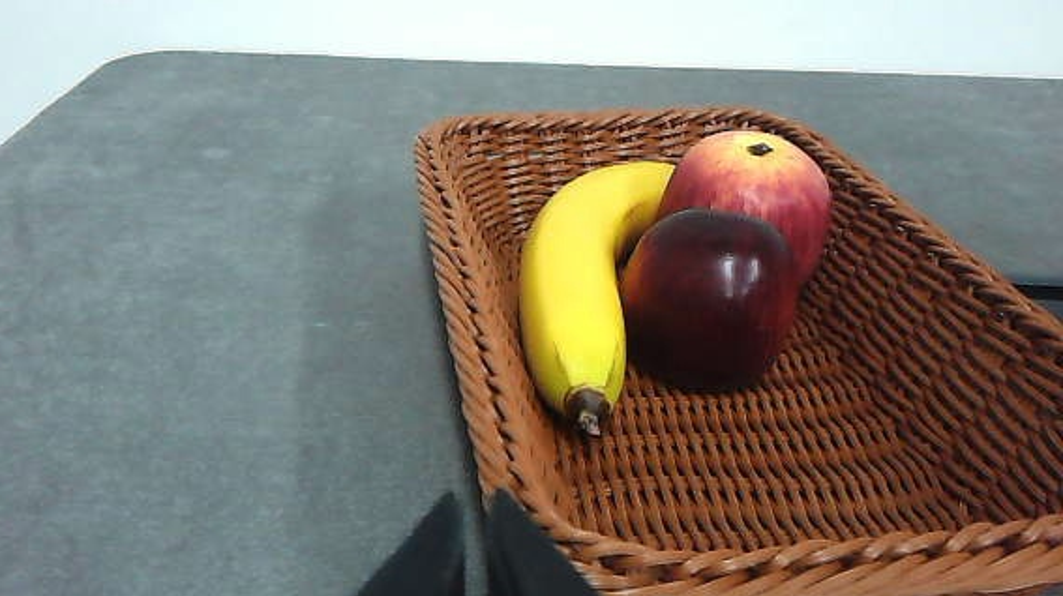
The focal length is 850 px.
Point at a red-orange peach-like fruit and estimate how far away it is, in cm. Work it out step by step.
Location: (747, 182)
Edge pixels: (683, 158), (828, 234)
Apparent span = √((828 - 683)² + (234 - 158)²) = 164 px
Real span ≈ 6.8 cm
Depth = focal length · real span / apparent span = 850 · 6.8 / 164 = 35.2 cm
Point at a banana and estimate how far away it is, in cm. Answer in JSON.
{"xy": [574, 283], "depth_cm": 32.7}
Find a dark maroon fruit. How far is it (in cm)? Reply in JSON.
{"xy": [707, 295], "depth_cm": 30.6}
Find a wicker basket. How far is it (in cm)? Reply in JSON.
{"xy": [915, 555], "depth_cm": 21.0}
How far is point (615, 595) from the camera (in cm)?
19.6
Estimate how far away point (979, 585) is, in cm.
20.7
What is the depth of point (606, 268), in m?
0.34
